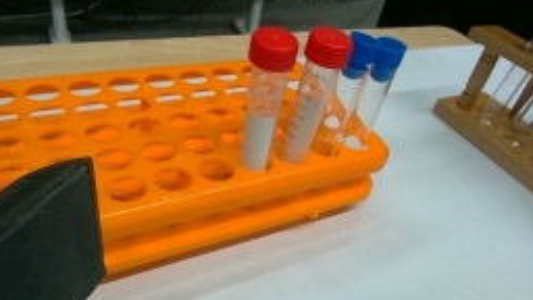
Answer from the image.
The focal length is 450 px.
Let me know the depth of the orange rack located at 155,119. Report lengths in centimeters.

Roughly 25.3cm from the viewpoint.

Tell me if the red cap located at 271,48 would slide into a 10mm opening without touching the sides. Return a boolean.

false

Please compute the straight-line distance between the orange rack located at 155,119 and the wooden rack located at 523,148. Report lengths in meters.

About 0.299m.

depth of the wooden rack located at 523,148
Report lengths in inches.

Its depth is about 14.7in.

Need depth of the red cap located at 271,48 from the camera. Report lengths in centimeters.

Its depth is about 18.8cm.

